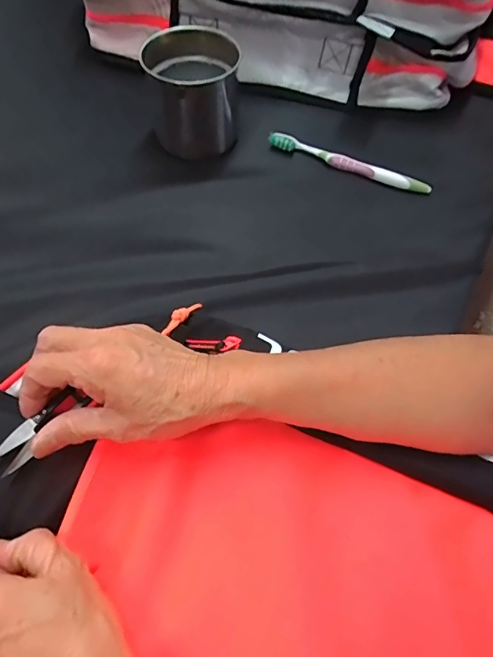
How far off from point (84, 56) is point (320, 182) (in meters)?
0.36

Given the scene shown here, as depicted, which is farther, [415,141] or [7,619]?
[415,141]

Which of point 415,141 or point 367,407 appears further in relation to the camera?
point 415,141

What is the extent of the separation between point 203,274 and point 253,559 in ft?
0.80

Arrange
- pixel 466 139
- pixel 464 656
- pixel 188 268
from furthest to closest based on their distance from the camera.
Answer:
pixel 466 139 > pixel 188 268 > pixel 464 656

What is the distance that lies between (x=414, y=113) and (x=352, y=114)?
0.254 feet

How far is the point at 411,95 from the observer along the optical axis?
548 millimetres

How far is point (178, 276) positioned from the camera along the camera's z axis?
1.367 ft

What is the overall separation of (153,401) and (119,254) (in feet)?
0.71

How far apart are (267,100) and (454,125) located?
245 millimetres

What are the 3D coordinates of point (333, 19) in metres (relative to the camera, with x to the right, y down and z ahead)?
(0.105, -0.371, 0.525)

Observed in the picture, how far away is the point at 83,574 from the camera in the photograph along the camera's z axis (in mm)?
254

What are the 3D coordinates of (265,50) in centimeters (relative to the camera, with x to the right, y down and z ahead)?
(2.4, -35.3, 55.5)

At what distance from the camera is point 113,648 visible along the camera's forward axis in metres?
0.23

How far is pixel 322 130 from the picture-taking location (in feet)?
1.85

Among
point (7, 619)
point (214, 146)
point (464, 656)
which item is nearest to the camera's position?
point (7, 619)

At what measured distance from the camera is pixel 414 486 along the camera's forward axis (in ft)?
1.03

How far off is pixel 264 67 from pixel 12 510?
0.56 m

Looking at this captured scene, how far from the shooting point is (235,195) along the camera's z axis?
0.48 meters

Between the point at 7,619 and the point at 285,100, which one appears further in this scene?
the point at 285,100

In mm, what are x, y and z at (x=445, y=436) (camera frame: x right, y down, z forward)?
(138, 75, 304)

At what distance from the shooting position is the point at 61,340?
284 mm

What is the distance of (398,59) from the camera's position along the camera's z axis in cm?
53.4
